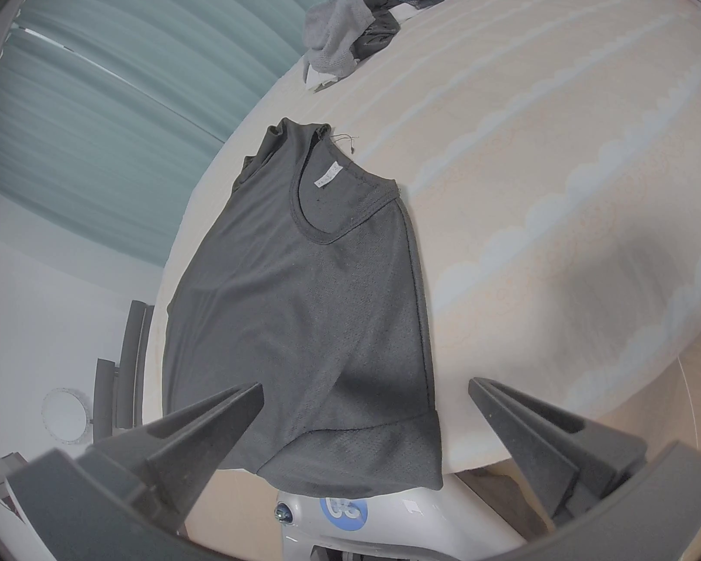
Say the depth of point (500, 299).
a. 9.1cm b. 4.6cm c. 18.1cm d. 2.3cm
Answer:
a
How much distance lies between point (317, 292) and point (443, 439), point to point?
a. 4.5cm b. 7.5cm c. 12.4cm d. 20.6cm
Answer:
c
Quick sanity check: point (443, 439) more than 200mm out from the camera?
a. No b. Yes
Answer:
a
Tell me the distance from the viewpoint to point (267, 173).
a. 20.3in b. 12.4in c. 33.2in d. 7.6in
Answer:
b
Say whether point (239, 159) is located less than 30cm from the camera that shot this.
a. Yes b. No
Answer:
b
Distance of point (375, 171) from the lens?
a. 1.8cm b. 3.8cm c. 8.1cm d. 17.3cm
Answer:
d
